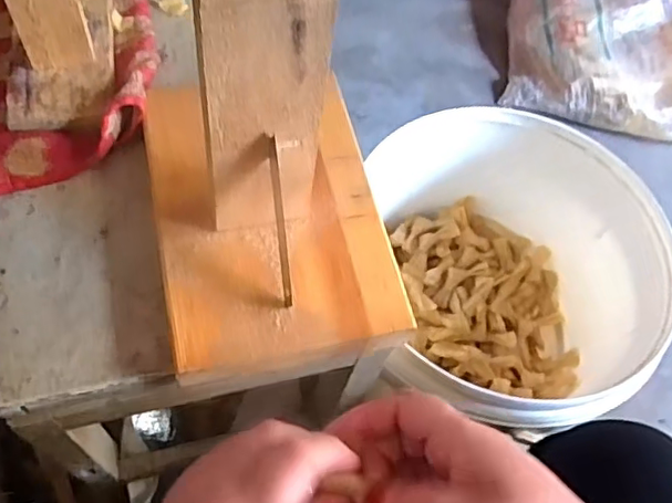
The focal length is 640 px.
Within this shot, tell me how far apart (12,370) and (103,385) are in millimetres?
54

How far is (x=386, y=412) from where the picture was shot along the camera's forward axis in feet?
1.036

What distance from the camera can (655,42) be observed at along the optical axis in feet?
3.770

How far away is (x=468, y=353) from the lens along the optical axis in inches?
26.32

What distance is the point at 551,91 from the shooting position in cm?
110.8

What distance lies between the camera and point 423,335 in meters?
0.689

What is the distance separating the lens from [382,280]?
1.281 ft

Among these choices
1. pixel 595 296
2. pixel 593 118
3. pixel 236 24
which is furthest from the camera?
pixel 593 118

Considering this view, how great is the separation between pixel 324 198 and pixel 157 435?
36.5 centimetres

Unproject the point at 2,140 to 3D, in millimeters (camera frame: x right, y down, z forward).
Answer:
(-236, -78, 439)

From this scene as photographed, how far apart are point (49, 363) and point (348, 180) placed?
0.217 metres

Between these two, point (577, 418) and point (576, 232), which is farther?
point (576, 232)

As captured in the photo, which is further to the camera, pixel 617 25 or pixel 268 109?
pixel 617 25

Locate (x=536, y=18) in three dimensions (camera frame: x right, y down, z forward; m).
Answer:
(0.340, -0.400, 1.152)

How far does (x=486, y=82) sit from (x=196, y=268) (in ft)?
2.897

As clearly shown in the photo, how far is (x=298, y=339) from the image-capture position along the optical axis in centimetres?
36.4

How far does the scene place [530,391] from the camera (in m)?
0.673

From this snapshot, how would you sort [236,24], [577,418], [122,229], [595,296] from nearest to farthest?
[236,24], [122,229], [577,418], [595,296]

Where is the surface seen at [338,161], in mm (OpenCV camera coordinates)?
(1, -60, 432)

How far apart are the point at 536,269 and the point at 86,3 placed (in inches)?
21.12

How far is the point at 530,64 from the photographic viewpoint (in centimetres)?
113.4

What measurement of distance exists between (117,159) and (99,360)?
0.497 feet

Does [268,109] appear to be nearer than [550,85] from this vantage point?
Yes
